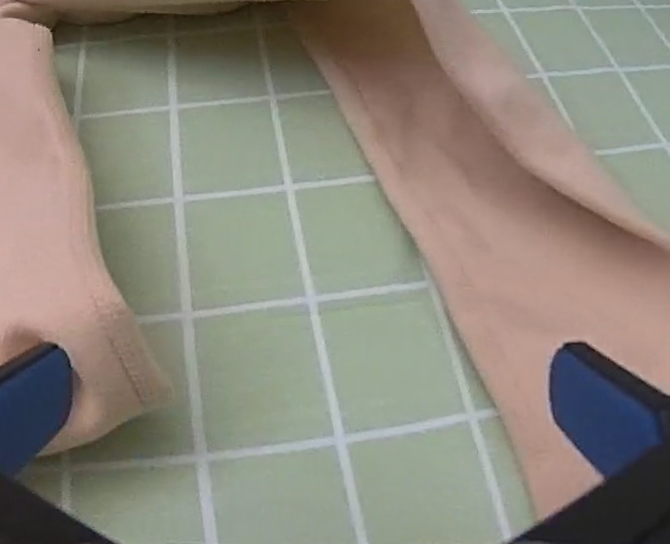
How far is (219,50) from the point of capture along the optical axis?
300 millimetres

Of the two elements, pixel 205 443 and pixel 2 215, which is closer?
pixel 205 443

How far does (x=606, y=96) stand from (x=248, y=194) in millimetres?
156

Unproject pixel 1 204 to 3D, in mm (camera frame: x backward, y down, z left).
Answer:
(-230, -20, 110)

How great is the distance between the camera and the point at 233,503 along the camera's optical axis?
0.20 m

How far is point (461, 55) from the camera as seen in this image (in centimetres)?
25.2

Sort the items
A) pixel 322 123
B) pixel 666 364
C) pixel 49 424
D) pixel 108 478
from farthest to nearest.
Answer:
pixel 322 123
pixel 666 364
pixel 108 478
pixel 49 424

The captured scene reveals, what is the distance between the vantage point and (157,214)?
0.819ft

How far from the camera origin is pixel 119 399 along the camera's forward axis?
17.7cm

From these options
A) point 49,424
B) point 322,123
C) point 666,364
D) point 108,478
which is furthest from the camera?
point 322,123

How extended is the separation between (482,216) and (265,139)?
8.4 cm

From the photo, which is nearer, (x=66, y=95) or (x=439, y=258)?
(x=439, y=258)

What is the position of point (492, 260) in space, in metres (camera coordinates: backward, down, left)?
(-0.245, -0.003, -0.052)

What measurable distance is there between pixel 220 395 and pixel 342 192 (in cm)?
8.6

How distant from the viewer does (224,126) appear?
0.28 m

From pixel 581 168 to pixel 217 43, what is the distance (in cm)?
15.7

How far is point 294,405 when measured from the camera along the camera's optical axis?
8.38 inches

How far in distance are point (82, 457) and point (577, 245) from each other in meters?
0.17

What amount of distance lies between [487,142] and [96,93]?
0.15 m

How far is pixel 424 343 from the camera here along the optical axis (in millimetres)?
227

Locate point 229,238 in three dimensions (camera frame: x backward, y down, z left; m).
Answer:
(-0.246, -0.011, 0.035)

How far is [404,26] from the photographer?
0.908ft

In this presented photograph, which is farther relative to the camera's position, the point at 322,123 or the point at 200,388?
the point at 322,123
